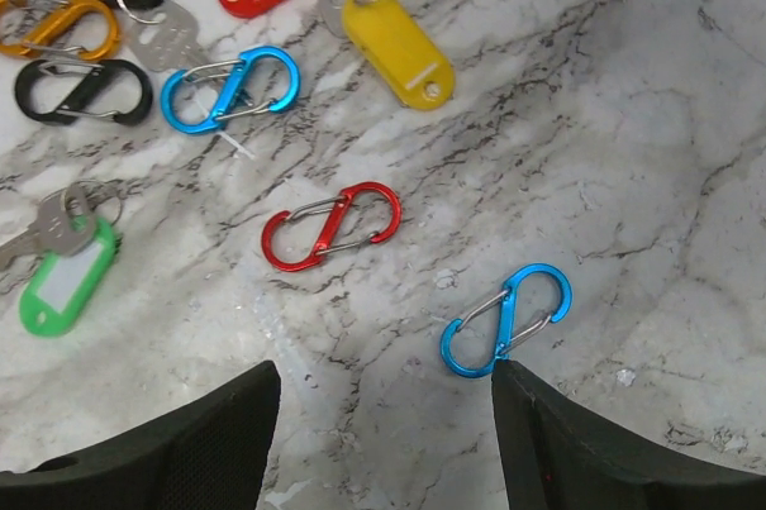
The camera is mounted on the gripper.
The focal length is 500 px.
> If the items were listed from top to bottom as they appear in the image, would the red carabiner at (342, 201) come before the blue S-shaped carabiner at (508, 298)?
Yes.
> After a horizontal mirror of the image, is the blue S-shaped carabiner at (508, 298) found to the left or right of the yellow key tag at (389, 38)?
Left.
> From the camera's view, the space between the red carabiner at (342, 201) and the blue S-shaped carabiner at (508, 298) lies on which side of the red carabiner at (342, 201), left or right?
Right.
